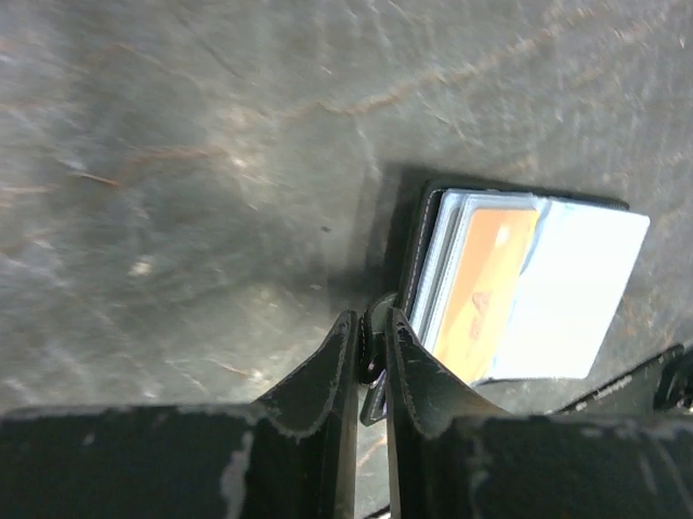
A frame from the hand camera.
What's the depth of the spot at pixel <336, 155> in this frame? Looks like 156 millimetres.
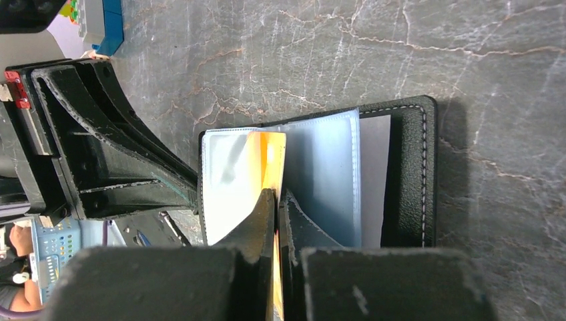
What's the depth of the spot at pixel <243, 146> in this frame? Looks like 177 millimetres.
